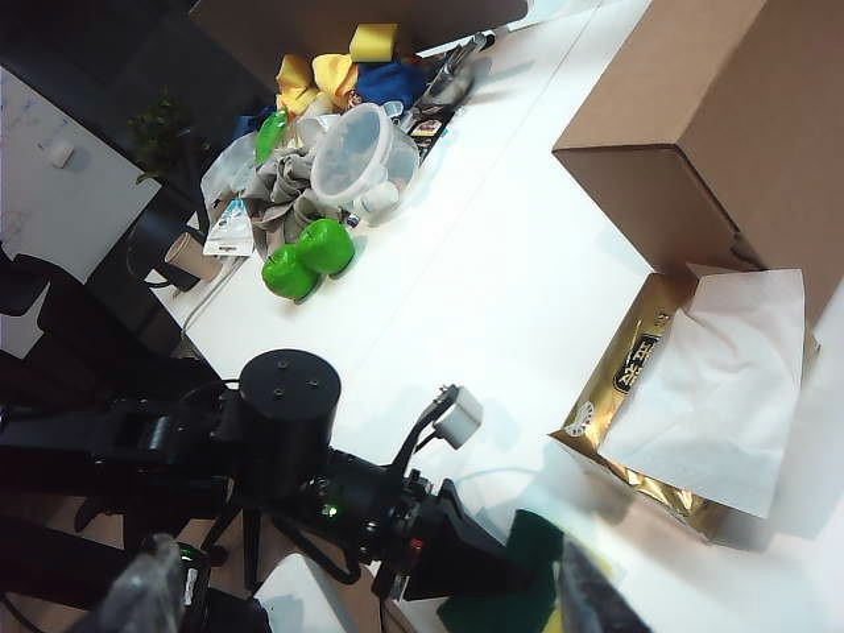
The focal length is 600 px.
A person stands in front of the camera, facing it. Which of their hands, right or left, is farther from the tissue pack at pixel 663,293? Format: JSON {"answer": "right"}
Would a small pan to the left move the tissue pack closer to the edge of the picture? Format: JSON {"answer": "yes"}
Would a gripper entering from the left border of the photo reach the brown cardboard box at pixel 704,141 sooner than one entering from the right border? Format: JSON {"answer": "no"}
